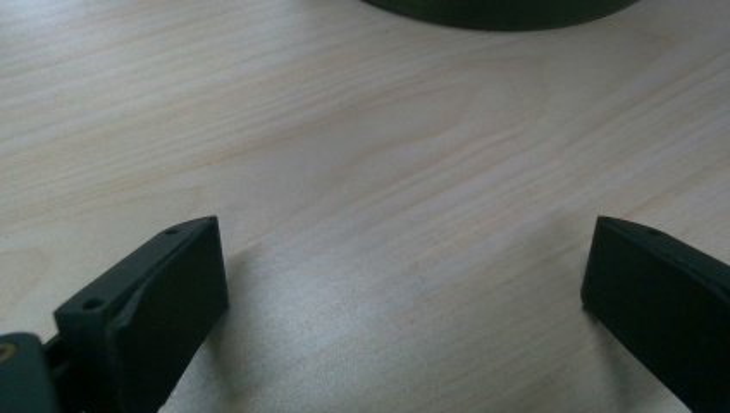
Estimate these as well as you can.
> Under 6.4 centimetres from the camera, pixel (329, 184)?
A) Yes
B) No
B) No
